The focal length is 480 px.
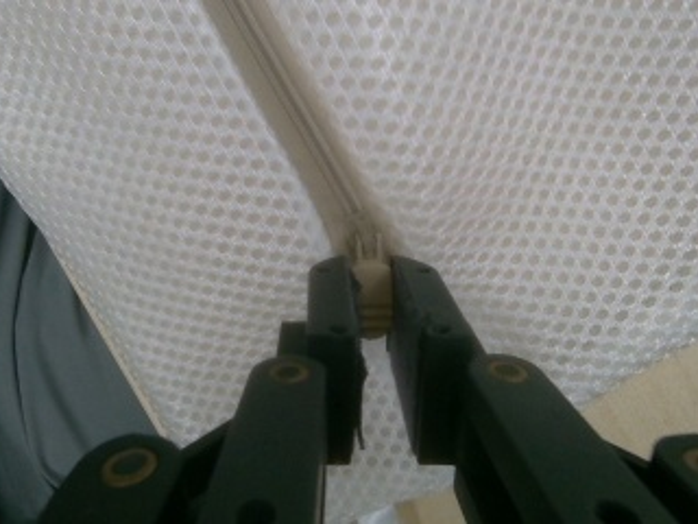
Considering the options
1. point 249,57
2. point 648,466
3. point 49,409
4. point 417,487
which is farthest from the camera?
point 49,409

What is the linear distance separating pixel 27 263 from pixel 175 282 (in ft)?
0.455

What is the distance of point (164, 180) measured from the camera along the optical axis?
0.096 m

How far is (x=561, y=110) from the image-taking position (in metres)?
0.127

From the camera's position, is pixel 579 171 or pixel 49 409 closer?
pixel 579 171

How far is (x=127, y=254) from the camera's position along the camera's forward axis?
0.120m

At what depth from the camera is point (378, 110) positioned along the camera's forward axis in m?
0.121

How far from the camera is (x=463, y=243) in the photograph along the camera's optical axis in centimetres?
13.1

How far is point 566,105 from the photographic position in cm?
12.7

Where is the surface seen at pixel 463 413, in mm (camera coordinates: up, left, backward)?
(-22, -17, -71)

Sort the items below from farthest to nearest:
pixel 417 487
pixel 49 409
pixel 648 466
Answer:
pixel 49 409 → pixel 417 487 → pixel 648 466

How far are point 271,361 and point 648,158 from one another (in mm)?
113

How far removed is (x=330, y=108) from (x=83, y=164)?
6.7 cm

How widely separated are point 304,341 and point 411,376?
1.8 centimetres

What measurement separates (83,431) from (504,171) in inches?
7.89

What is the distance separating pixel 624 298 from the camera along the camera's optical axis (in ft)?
0.416

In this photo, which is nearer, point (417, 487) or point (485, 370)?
point (485, 370)

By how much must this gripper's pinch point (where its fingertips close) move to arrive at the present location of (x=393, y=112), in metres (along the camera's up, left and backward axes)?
(0.045, -0.008, -0.010)

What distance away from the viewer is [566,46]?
12.5 centimetres

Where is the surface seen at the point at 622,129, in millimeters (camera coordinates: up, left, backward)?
(34, -71, -126)

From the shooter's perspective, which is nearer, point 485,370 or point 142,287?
point 485,370

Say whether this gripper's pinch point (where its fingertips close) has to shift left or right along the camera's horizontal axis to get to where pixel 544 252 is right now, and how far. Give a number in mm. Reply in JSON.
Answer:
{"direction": "right", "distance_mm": 49}

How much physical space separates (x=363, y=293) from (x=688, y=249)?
0.295 ft

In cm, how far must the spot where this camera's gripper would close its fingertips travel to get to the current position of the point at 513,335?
4.8

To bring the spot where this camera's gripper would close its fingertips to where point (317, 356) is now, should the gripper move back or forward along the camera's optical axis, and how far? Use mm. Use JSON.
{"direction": "back", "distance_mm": 41}

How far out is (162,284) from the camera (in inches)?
4.84

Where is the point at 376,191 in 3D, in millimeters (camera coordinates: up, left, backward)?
(18, -7, -118)
